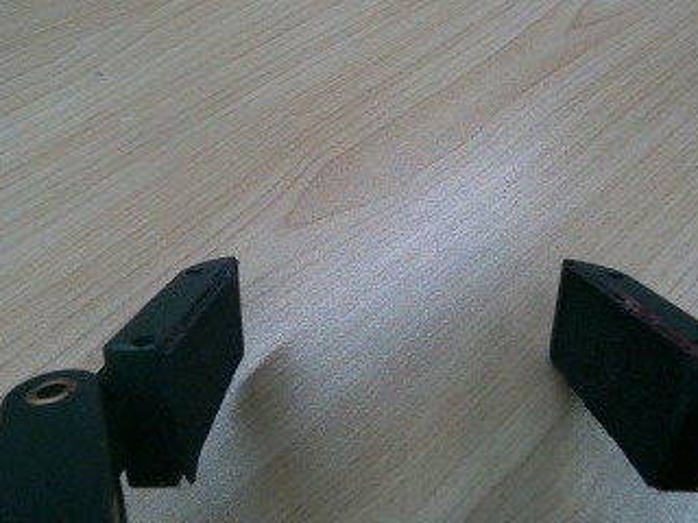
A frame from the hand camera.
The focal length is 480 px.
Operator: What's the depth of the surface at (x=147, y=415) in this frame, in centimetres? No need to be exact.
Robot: That's 7 centimetres.
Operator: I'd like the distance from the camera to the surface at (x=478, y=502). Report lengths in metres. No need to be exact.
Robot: Around 0.10 metres.
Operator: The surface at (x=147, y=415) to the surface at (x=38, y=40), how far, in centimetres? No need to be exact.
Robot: Looks like 20 centimetres.
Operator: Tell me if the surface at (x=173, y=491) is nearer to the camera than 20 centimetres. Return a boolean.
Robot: True
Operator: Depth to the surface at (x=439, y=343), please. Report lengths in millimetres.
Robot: Somewhere near 117 millimetres.
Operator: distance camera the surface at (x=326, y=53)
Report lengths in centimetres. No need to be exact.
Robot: About 17 centimetres.
